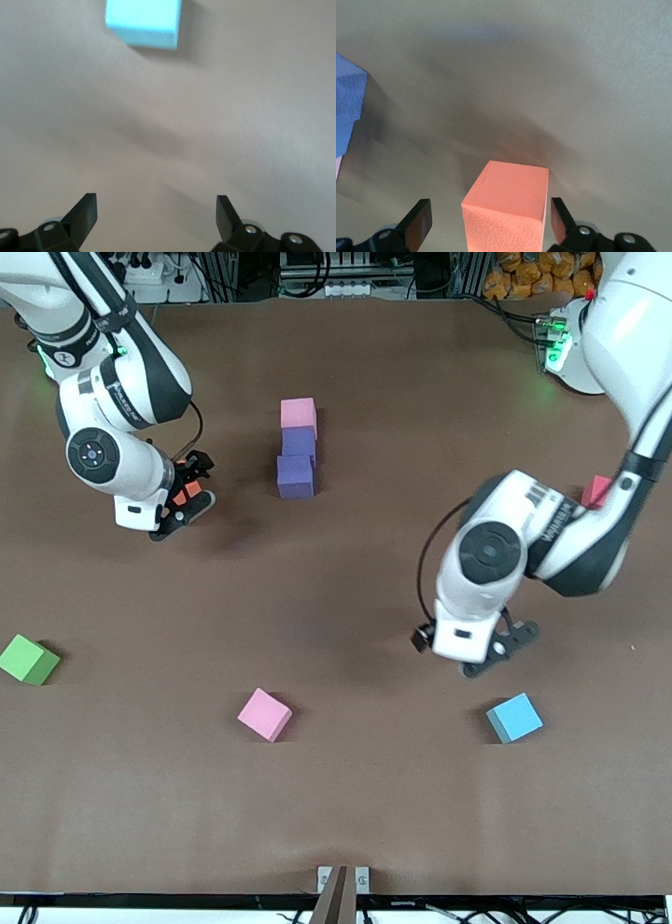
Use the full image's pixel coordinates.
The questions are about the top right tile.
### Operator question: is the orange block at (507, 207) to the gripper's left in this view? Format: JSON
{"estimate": false}

